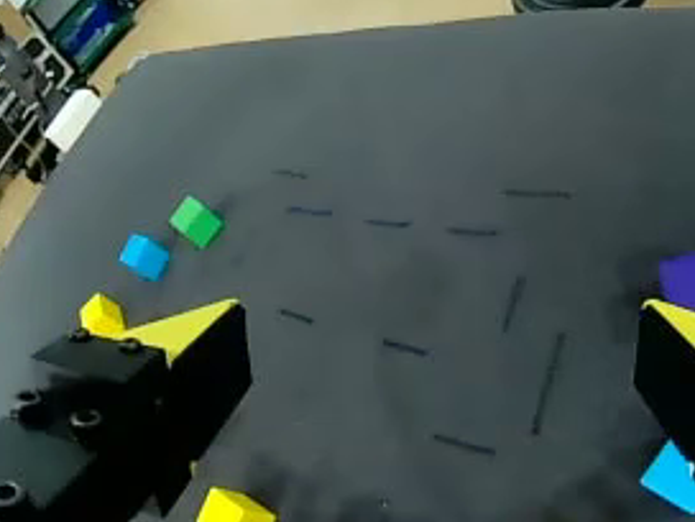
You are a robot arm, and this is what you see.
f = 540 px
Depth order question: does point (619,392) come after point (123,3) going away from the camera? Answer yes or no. No
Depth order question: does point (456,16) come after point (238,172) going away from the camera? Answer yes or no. Yes
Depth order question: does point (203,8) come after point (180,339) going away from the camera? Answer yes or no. Yes
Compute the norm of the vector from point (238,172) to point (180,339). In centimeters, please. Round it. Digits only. 44
